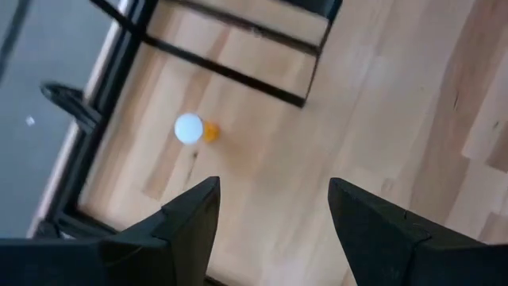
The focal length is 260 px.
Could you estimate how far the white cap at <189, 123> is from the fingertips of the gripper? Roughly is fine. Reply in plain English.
The white cap at <189, 123> is located 14 centimeters from the end effector's fingertips.
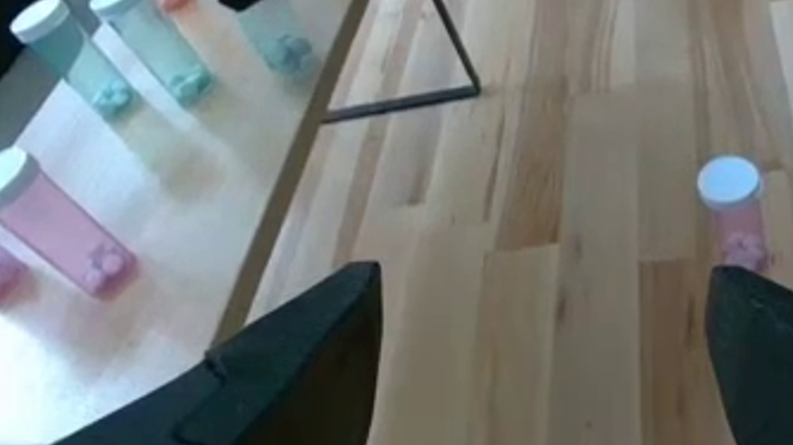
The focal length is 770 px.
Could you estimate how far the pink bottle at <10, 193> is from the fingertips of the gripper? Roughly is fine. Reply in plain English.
The pink bottle at <10, 193> is located 24 centimeters from the end effector's fingertips.
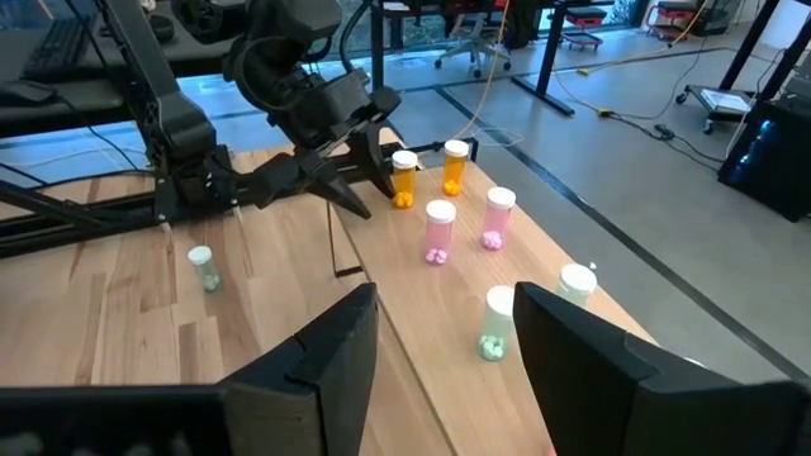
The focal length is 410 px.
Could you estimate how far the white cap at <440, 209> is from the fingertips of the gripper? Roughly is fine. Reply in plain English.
The white cap at <440, 209> is located 26 centimeters from the end effector's fingertips.
